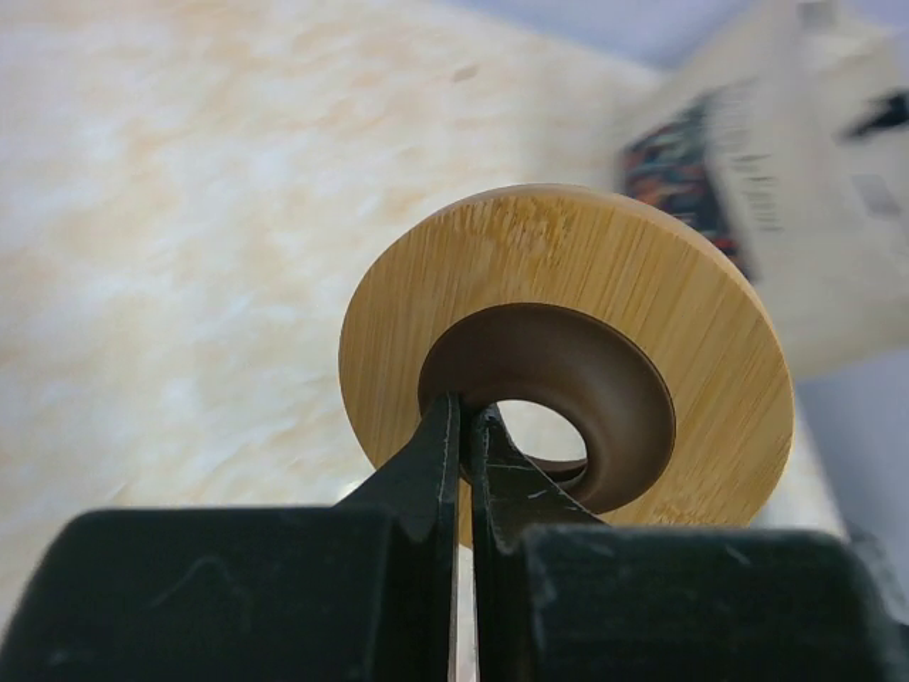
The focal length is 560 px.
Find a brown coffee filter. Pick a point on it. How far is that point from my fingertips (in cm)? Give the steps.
Where the fingertips would meet: at (465, 413), depth ≈ 14.9 cm
Brown coffee filter: at (575, 301), depth ≈ 12.3 cm
Ahead = object depth - fingertip depth = 12.3 - 14.9 = -2.6 cm
Right of the fingertips ≈ 2.4 cm
Down from the fingertips ≈ -2.8 cm
Total distance = √(ahead² + right² + down²) = √((-2.6)² + 2.4² + (-2.8)²) = 4.5 cm
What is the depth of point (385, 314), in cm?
14.1
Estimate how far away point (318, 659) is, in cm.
2.9
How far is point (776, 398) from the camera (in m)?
0.12
